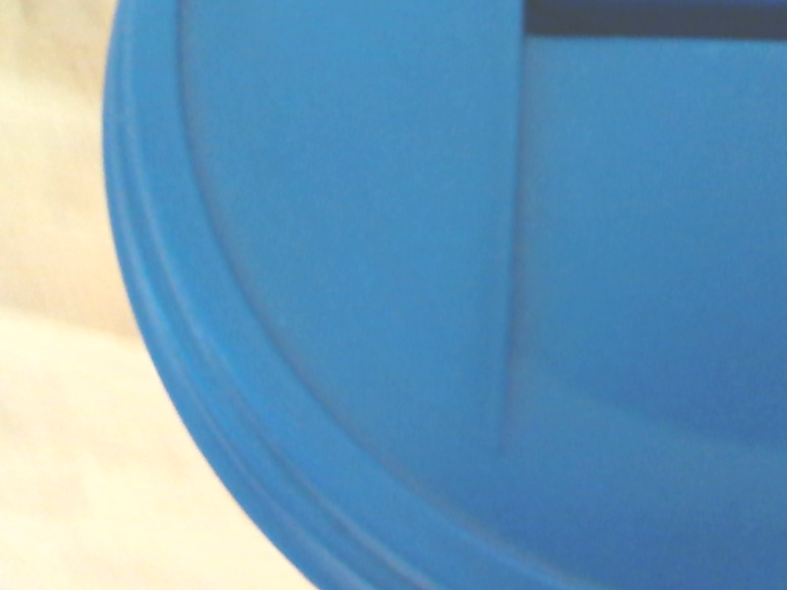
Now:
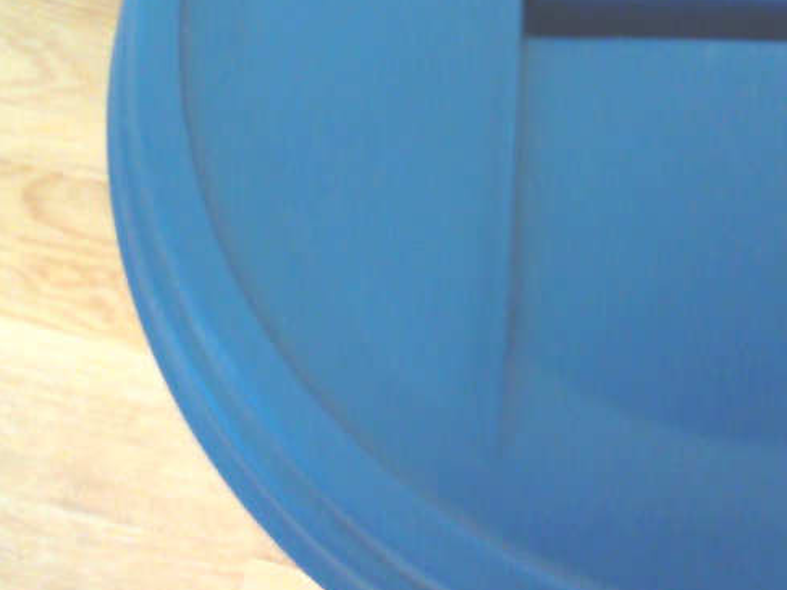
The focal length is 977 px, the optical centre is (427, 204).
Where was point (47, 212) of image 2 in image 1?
[35, 21]
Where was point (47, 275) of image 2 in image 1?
[36, 66]
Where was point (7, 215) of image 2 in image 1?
[4, 23]
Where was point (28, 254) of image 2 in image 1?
[21, 51]
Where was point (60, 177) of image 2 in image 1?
out of view
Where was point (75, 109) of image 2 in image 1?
out of view
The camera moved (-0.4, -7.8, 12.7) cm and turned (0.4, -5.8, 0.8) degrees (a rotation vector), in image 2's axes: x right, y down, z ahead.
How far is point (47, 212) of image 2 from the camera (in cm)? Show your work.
Same point in image 1: (35, 21)
Lens distortion: small
With the camera's turn undone = (35, 21) rotated by (-0.4, 5.8, -0.8) degrees = (144, 39)
Disparity in y = 39 − 212 = -173 px
Pixels from centre = 39 − 204 = -165 px
Depth = (focal length × move down − pixels from centre × move ahead) / disparity = (977 × (-7.8) − (-165) × 12.7) / (-173) = (-7620.6 − (-2095.5)) / (-173) = -5525.1 / (-173) = 31.9 cm
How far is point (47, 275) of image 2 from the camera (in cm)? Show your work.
Same point in image 1: (36, 66)
Lens distortion: small
With the camera's turn undone = (36, 66) rotated by (-0.4, 5.8, -0.8) degrees = (145, 82)
Disparity in y = 82 − 275 = -193 px
Pixels from centre = 82 − 204 = -122 px
Depth = (focal length × move down − pixels from centre × move ahead) / disparity = (977 × (-7.8) − (-122) × 12.7) / (-193) = (-7620.6 − (-1549.4)) / (-193) = -6071.2 / (-193) = 31.5 cm
